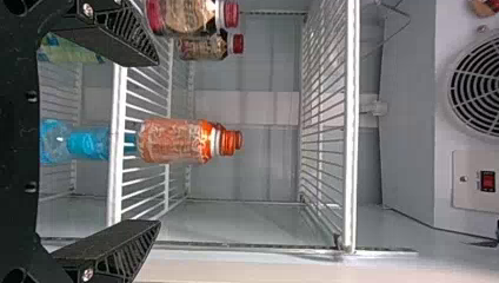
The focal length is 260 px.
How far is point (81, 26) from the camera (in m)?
0.119
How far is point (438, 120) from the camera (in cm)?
43.9
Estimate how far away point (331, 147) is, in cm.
64.3
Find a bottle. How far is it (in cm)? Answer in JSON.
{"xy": [180, 18], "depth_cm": 35.6}
